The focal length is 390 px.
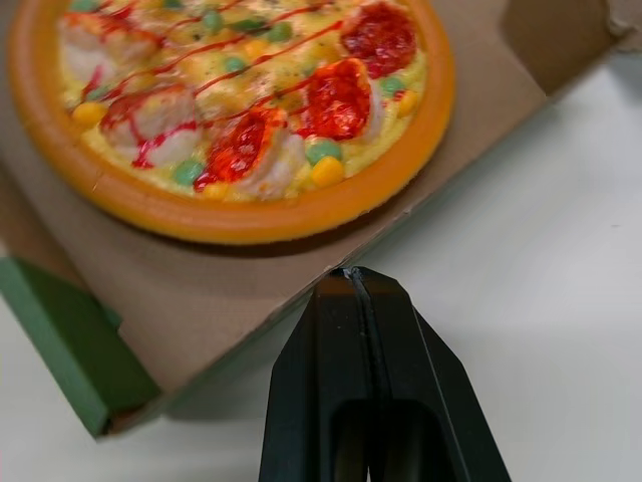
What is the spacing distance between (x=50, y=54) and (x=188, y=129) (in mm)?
58

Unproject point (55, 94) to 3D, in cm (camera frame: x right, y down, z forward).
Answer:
(-9.3, -5.2, 13.7)

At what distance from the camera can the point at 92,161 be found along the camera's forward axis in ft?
0.411

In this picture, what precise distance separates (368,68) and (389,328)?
11.4 centimetres

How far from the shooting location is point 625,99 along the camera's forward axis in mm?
193

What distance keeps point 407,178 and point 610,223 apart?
0.337 feet

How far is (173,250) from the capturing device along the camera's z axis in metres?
0.137

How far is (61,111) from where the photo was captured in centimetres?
13.5

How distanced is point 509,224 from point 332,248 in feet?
0.259

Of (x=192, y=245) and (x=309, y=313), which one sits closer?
(x=309, y=313)

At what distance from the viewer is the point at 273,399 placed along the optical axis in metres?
0.061

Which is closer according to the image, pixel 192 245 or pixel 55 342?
pixel 55 342

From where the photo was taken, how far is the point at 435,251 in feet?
0.521

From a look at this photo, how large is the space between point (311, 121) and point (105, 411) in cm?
10.5

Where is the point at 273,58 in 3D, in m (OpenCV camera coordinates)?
(-0.019, -0.071, 0.151)

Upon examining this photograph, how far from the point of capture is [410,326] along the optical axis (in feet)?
0.228

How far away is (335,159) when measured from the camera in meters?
0.134

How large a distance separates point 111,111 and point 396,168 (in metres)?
0.104

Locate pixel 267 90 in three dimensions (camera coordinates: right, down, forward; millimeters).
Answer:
(-20, -56, 145)

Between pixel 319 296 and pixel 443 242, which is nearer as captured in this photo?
pixel 319 296

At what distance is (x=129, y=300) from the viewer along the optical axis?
0.132 meters
